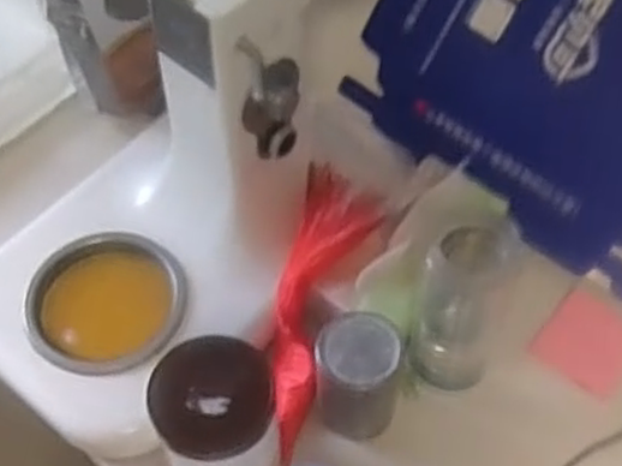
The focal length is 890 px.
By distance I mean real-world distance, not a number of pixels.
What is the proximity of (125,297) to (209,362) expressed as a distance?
0.178m

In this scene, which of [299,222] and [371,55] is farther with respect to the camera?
[371,55]

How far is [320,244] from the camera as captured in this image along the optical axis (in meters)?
0.717

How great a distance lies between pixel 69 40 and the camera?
29.97 inches

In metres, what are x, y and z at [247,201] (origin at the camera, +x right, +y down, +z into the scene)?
(-0.051, -0.026, 0.731)

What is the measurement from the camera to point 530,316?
0.772 meters

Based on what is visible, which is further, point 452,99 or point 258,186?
point 452,99

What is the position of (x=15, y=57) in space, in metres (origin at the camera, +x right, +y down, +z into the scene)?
(-0.293, -0.174, 0.898)

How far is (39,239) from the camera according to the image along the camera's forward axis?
0.766 metres

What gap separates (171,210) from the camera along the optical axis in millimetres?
770

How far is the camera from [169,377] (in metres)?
0.596

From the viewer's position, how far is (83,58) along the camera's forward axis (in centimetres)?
78.4

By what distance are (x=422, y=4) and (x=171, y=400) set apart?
0.457 meters

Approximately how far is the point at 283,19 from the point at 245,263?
0.205 meters

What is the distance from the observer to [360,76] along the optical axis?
88.8cm

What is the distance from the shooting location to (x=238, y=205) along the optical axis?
0.732 meters

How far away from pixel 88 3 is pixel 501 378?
464mm

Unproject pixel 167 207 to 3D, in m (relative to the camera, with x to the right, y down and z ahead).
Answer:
(-0.123, -0.022, 0.772)

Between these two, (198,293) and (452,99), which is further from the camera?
(452,99)

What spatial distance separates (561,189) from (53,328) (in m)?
0.450

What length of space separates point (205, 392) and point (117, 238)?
22.2cm
